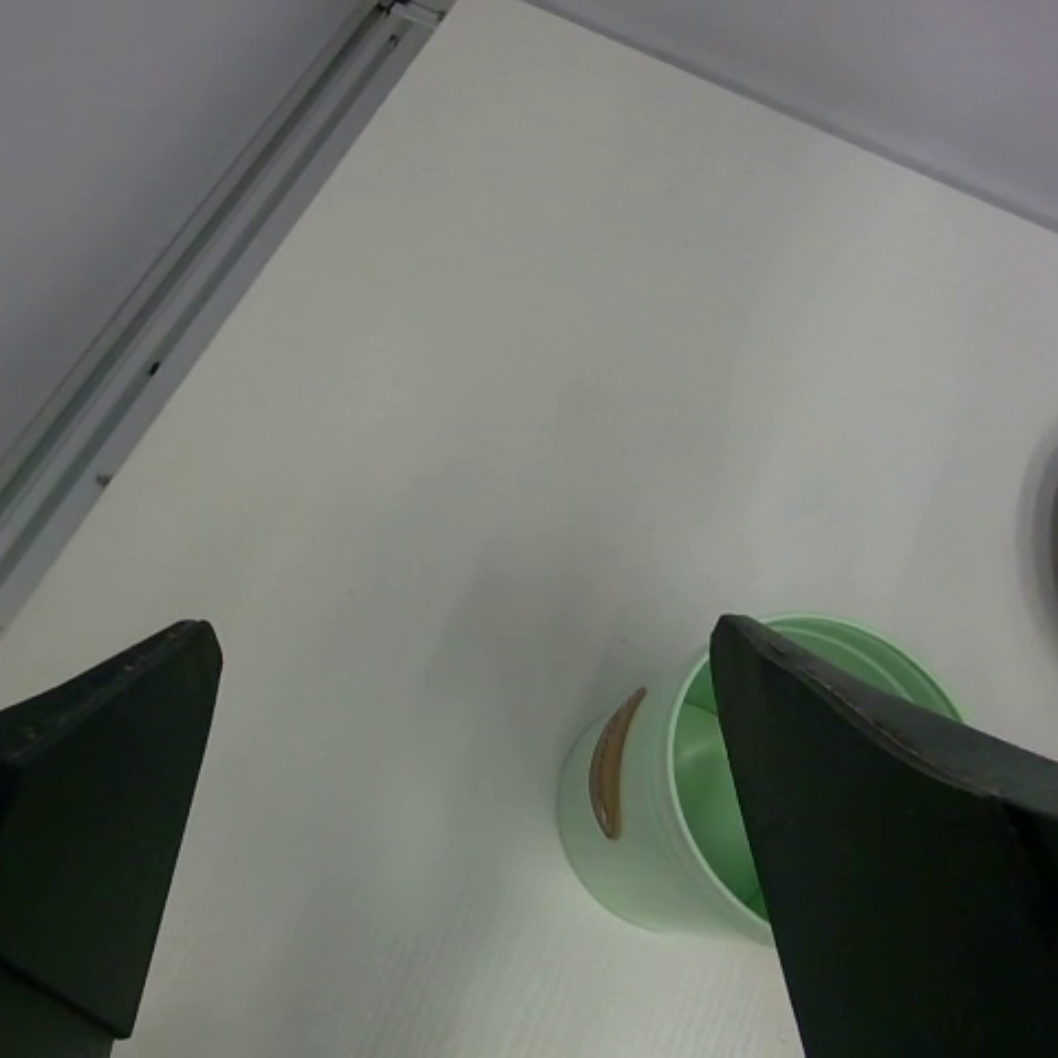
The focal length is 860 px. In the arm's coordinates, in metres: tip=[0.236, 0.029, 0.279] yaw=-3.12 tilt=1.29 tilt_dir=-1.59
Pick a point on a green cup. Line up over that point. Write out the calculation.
Green cup: at (649, 805)
Spot straight below the gripper: (393, 808)
Offset right in the picture ≈ 0.077 m
Offset up in the picture ≈ -0.012 m
Picture right, in the arm's axes = (cos(yaw), sin(yaw)) = (cos(-3.12), sin(-3.12)) = (-1.000, -0.022)
Picture up, in the arm's axes = (-sin(yaw), cos(yaw)) = (0.022, -1.000)
Move = offset right * picture right + offset up * picture up = 0.077 * (-1.000, -0.022) + (-0.012) * (0.022, -1.000) = (-0.077, 0.010) m
Goal = tip + move = (0.236, 0.029) + (-0.077, 0.010) = (0.159, 0.039) m
Distance to move = sqrt((-0.077)^2 + 0.010^2) = 0.078 m
Lined up already (within 0.02 m)? 0.078 >= 0.02, so no
